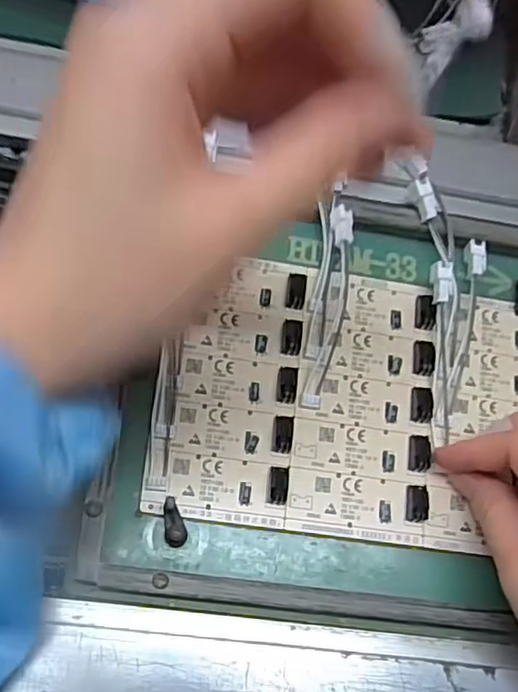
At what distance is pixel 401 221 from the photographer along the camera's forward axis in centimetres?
33.2

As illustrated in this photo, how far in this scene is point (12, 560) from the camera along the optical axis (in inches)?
8.19

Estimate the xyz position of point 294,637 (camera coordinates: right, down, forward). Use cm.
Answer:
(1.6, 12.4, 23.7)

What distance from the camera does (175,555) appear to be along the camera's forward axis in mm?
251

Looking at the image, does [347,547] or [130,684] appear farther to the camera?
[347,547]

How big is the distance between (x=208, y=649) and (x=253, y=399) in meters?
0.116

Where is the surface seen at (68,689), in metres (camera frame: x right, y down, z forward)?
(-0.076, 0.135, 0.211)

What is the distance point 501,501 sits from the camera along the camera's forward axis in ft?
0.834

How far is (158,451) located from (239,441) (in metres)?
0.038

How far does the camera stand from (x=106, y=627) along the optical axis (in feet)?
0.736

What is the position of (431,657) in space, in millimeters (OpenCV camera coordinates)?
(76, 134, 242)

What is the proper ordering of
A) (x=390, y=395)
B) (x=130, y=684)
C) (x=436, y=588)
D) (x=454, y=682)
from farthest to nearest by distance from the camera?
(x=390, y=395) > (x=436, y=588) > (x=454, y=682) > (x=130, y=684)

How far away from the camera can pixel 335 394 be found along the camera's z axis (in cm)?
29.5

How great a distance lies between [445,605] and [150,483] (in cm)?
14.1

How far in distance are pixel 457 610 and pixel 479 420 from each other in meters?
0.095

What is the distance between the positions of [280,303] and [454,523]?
0.434ft

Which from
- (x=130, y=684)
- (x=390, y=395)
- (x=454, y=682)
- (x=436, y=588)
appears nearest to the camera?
(x=130, y=684)

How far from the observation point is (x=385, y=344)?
31.1 cm

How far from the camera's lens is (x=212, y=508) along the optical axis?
0.262 meters

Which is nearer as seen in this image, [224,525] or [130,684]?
[130,684]

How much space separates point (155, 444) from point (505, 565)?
0.157 metres

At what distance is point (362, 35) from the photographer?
0.169 metres

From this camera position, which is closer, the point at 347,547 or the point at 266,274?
the point at 347,547
